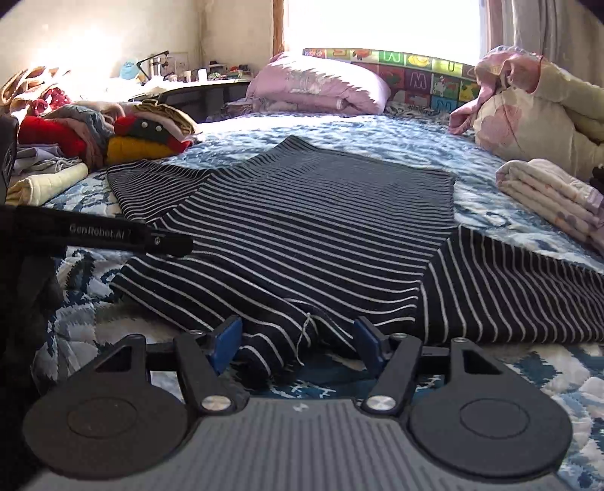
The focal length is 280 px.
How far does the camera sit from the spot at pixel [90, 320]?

6.5 inches

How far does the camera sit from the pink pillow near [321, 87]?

44.1 inches

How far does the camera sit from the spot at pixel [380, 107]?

45.4 inches

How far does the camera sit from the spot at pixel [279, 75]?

45.2 inches

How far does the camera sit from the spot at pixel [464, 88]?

48.6 inches

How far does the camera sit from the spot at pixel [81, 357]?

5.5 inches

